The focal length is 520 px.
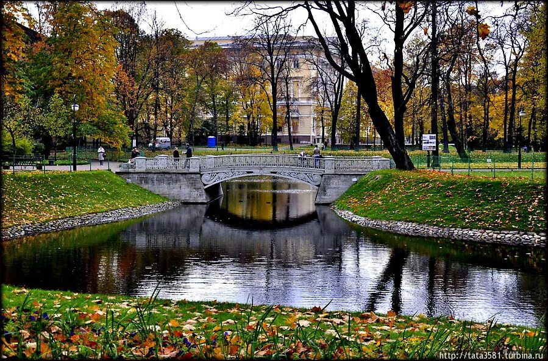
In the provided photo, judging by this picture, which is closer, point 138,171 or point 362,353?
point 362,353

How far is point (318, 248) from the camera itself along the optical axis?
802 inches

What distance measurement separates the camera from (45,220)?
23.1m

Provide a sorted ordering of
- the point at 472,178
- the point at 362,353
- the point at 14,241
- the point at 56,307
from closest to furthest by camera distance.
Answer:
the point at 362,353
the point at 56,307
the point at 14,241
the point at 472,178

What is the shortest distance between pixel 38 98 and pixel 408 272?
35.3m

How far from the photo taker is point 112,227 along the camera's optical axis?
24.8 meters

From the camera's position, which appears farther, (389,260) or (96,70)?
(96,70)

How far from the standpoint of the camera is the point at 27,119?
37.2 m

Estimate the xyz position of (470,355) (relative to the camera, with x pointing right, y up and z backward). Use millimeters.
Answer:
(2257, -2012, -5926)

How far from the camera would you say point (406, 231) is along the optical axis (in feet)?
76.4

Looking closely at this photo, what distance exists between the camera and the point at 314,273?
1590cm

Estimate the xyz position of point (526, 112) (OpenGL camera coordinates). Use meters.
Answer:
(23.92, 6.47, -49.00)

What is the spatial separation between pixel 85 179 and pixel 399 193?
704 inches

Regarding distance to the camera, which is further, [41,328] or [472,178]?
[472,178]

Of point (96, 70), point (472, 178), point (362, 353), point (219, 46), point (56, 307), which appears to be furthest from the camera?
point (219, 46)

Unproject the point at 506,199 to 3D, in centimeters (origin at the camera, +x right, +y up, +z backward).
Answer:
(1015, -85, -2253)

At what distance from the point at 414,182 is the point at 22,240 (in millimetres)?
18882

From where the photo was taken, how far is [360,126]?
65.7 m

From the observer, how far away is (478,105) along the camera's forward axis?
57.6 m

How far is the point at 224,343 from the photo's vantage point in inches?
252

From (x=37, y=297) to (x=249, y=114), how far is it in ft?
185

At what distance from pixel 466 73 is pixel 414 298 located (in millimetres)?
35718

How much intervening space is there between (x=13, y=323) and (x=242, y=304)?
468 centimetres
